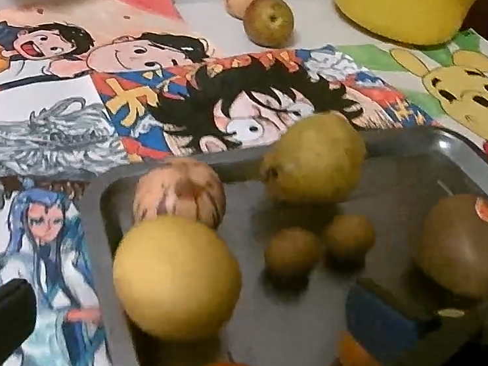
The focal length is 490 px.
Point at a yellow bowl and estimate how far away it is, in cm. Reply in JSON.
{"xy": [404, 3], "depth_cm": 47.7}
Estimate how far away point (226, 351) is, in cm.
22.2
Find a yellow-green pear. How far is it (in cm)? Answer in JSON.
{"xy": [315, 159], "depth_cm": 27.5}
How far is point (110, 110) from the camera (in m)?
0.37
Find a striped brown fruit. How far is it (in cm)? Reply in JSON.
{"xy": [180, 200], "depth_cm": 24.8}
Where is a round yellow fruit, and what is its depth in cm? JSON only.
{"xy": [177, 279], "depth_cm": 19.9}
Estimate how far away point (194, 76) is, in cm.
42.5
